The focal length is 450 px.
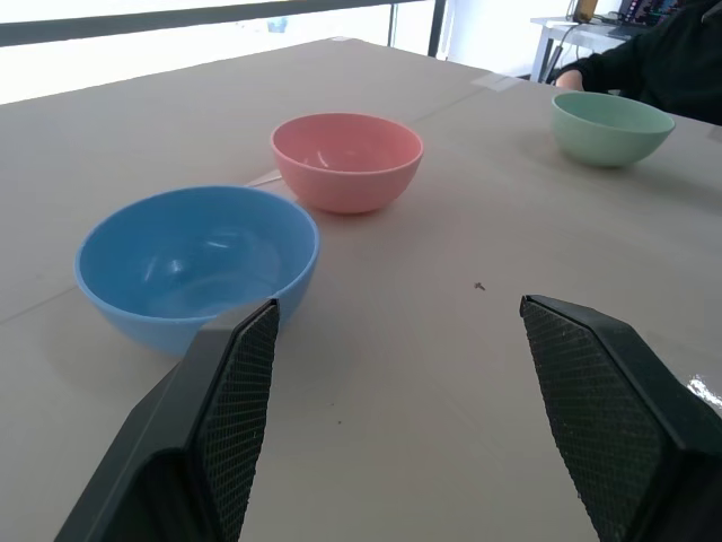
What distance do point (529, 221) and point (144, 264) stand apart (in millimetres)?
326

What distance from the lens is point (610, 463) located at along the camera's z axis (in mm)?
69

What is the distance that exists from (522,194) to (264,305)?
41.0 cm

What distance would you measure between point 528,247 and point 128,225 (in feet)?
1.01

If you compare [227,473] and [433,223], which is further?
[433,223]

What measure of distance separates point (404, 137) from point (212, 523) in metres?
0.39

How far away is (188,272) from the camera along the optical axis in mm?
306

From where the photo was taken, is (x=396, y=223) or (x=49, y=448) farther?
(x=396, y=223)

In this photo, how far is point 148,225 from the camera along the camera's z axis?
11.40 inches

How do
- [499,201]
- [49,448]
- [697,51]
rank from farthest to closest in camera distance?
1. [697,51]
2. [499,201]
3. [49,448]

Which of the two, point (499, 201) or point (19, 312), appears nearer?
point (19, 312)

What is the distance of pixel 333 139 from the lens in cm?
44.5

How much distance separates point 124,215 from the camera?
277 millimetres

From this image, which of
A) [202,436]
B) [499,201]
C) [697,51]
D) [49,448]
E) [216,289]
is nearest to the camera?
[202,436]

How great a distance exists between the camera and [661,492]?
60 mm

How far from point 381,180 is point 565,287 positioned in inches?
6.50

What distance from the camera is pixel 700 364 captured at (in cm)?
28.9

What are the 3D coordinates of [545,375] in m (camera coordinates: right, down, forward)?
(0.039, 0.022, 0.095)

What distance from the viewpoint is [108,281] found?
25.9 cm

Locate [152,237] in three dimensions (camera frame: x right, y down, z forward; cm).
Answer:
(-13.7, -2.4, 29.3)

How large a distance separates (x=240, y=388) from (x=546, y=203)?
43.1cm

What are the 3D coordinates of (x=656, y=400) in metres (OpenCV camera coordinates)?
(0.042, 0.018, 0.063)

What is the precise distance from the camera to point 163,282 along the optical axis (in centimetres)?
29.5
